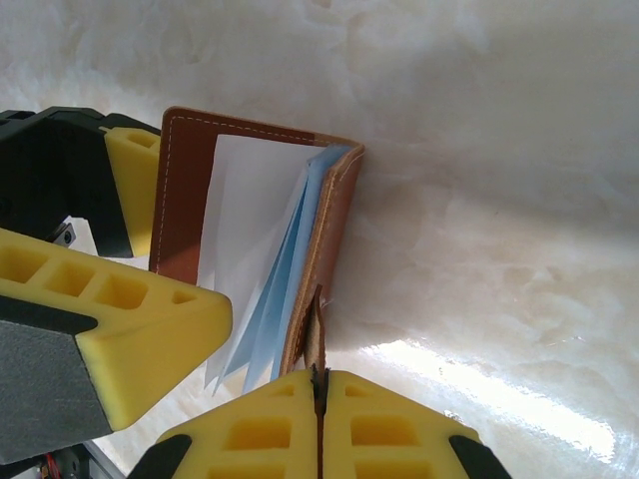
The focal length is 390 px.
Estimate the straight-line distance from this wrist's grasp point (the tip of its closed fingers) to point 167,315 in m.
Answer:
0.041

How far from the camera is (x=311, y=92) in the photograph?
175mm

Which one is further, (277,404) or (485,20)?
(485,20)

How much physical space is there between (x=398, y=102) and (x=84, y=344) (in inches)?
5.20

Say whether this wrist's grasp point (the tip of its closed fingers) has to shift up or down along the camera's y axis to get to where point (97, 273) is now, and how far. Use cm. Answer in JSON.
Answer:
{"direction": "up", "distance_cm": 2.8}

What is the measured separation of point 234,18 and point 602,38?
0.158 m

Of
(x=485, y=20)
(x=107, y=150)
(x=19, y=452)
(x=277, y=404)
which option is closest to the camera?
(x=277, y=404)

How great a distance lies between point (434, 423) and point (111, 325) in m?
0.068

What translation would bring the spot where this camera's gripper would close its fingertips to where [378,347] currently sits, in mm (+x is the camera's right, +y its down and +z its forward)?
(26, 11, 82)

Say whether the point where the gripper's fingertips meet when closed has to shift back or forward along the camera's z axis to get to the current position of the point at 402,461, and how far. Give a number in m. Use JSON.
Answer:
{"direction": "back", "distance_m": 0.036}

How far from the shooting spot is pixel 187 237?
13.8 cm

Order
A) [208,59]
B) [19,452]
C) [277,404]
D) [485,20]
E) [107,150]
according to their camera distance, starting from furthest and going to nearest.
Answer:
1. [208,59]
2. [107,150]
3. [485,20]
4. [19,452]
5. [277,404]

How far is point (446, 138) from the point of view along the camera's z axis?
0.145m

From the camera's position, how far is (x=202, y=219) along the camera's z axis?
0.447 feet

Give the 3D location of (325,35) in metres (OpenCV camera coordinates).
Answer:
(0.003, -0.089, 0.167)

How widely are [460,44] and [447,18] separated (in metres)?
0.011

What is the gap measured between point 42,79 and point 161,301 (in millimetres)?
335

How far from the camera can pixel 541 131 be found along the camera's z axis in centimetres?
12.7

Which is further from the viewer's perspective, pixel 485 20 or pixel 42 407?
pixel 485 20

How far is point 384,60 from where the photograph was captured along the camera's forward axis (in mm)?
154

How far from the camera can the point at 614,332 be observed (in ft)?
0.407

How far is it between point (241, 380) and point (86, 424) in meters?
0.144

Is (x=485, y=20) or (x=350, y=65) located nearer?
(x=485, y=20)

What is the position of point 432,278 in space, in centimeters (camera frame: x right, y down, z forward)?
(4.5, 1.4, 15.6)

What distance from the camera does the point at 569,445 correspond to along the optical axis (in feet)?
0.447

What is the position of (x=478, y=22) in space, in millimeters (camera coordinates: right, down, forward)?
(54, -75, 132)

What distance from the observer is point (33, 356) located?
8.1cm
